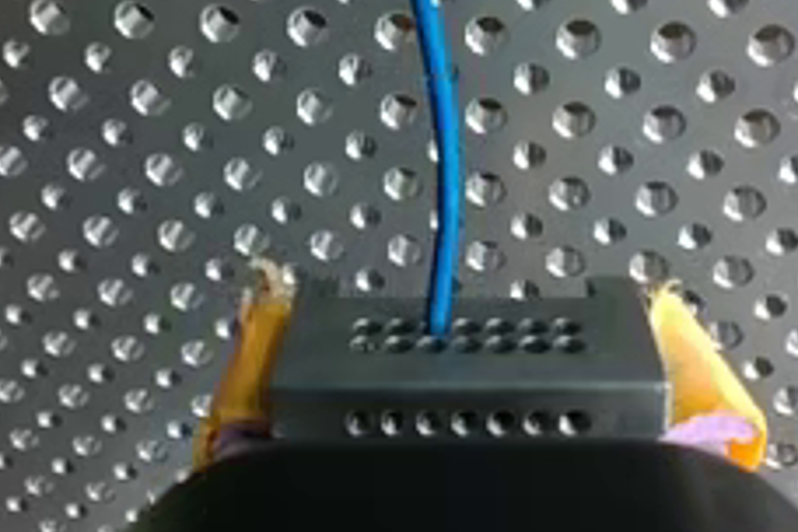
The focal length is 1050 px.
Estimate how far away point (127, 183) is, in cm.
26.5
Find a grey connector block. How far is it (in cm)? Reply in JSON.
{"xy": [544, 372], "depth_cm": 11.6}
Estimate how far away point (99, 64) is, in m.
0.249
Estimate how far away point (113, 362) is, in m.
0.300
